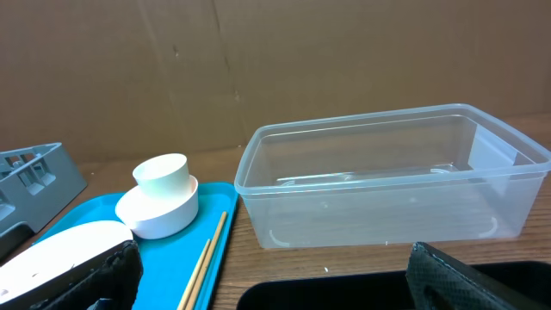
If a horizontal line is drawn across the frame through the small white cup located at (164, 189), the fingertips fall below it.
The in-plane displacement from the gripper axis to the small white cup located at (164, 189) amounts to 15.1 centimeters left and 13.2 centimeters down.
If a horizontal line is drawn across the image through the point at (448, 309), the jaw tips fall above it.
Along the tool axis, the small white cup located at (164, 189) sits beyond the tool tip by 25.3 centimeters.
